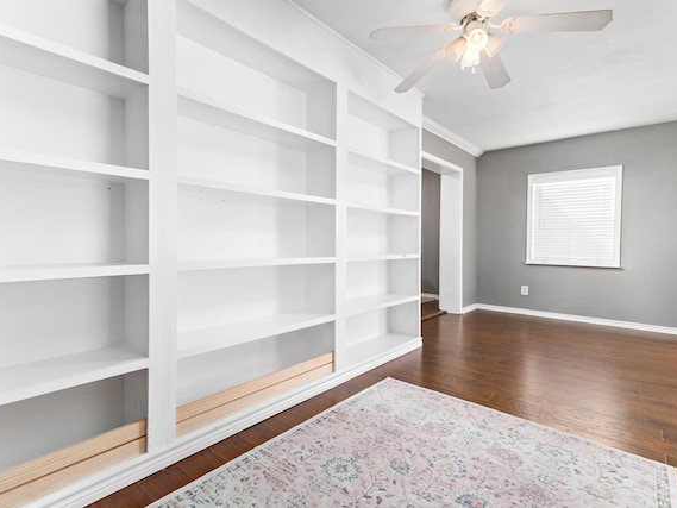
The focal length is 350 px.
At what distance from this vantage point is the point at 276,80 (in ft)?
7.89

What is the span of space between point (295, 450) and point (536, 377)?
2036 millimetres

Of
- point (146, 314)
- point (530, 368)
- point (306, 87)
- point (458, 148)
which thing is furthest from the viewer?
point (458, 148)

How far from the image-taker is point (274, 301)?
7.96 feet

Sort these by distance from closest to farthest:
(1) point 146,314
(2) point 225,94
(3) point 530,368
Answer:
(1) point 146,314 < (2) point 225,94 < (3) point 530,368

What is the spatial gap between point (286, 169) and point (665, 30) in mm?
2681

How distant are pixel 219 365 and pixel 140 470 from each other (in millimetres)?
650

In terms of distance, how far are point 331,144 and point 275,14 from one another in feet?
2.65

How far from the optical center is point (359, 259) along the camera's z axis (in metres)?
2.76

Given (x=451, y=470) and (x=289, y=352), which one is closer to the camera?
(x=451, y=470)

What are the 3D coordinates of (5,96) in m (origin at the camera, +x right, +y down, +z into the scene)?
(-1.30, -0.61, 1.35)

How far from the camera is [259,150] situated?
229cm

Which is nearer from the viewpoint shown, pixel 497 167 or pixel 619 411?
pixel 619 411

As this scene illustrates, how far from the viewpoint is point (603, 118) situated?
13.2ft

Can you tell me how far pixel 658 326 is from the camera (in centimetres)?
427

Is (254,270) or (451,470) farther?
(254,270)

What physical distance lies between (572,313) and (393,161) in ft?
11.2

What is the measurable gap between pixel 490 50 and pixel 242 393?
2.35m

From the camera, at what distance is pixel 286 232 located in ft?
8.14

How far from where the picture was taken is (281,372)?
2.22m

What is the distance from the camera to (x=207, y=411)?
182 centimetres

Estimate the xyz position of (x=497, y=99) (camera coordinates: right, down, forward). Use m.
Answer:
(1.56, -1.52, 3.51)

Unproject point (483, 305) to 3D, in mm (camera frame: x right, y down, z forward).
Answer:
(2250, 795, 5574)
